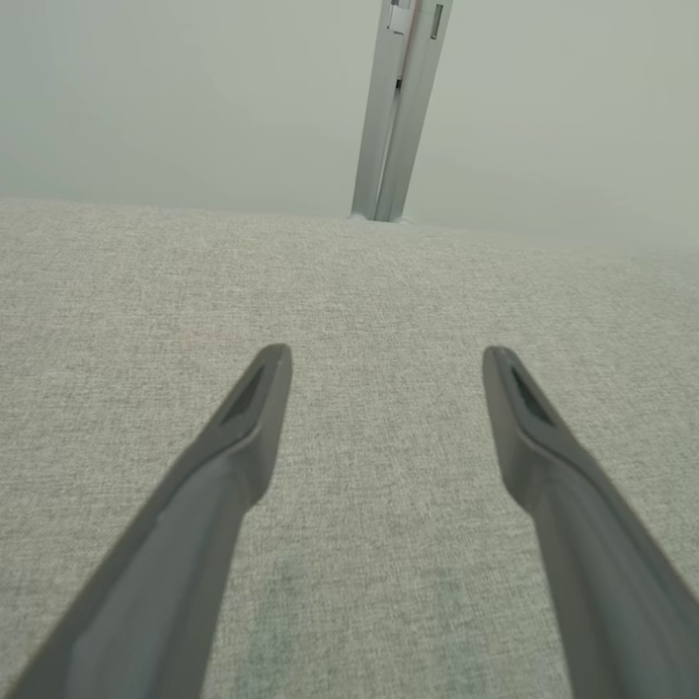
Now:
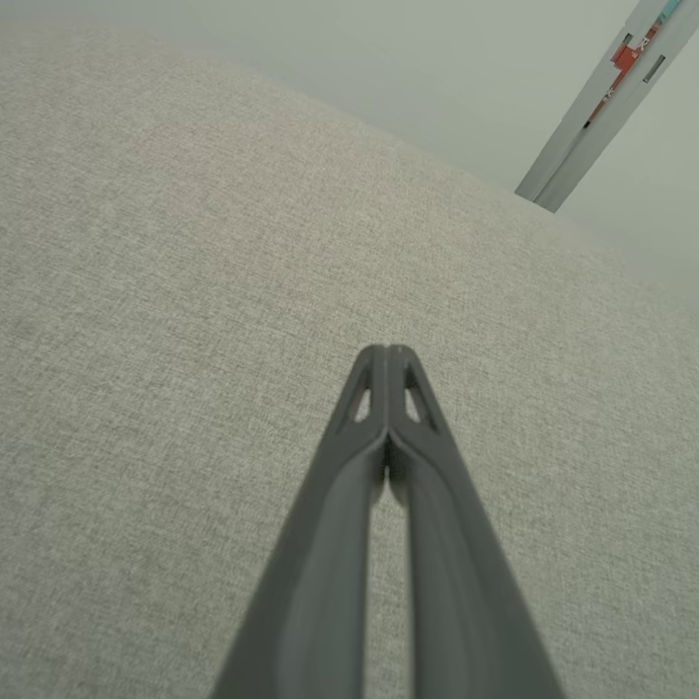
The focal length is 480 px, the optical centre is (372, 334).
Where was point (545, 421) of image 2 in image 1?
[404, 617]
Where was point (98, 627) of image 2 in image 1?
out of view
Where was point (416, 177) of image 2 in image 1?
[163, 263]
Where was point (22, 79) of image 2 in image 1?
out of view
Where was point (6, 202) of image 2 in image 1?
out of view
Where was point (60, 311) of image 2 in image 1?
out of view
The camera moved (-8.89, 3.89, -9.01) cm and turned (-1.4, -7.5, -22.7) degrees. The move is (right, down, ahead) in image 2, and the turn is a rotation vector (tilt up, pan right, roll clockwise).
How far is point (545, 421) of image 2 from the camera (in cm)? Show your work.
In image 1: (404, 617)
Lens distortion: small
Without the rotation = (404, 617) rotated by (1.4, 7.5, 22.7) degrees = (356, 605)
Parallax in x = 356 − 545 = -189 px
Pixels from centre = 356 − 372 = -16 px
Depth = (focal length × move right − pixels from centre × move ahead) ÷ parallax = (480 × (-8.89) − (-16) × (-9.01)) ÷ (-189) = (-4267.2 − 144.16) ÷ (-189) = -4411.36 ÷ (-189) = 23.3 cm
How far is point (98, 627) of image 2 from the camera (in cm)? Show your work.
In image 1: out of view, so can't triangulate
Depth ≈ 12.8 cm
